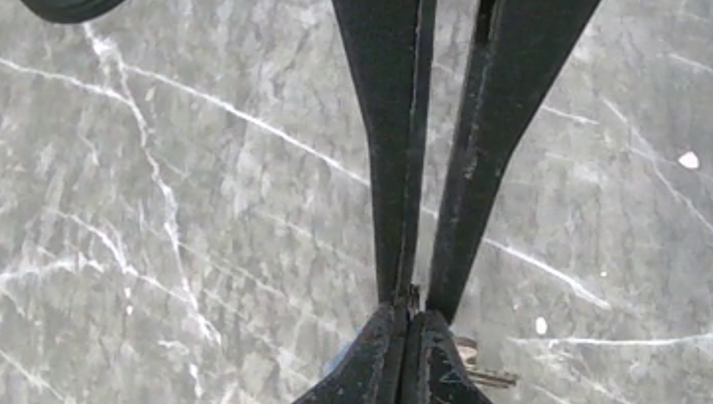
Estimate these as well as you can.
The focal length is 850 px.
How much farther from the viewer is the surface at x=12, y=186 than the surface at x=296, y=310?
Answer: 0.099 meters.
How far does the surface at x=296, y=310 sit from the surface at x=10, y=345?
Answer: 0.176 meters.
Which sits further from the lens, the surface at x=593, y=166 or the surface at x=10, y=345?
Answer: The surface at x=10, y=345.
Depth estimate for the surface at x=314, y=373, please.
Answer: 0.428 meters.
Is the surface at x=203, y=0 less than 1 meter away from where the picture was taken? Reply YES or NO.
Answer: YES.
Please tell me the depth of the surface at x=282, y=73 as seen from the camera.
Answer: 0.500 meters.
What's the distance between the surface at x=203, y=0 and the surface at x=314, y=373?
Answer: 0.248 meters.
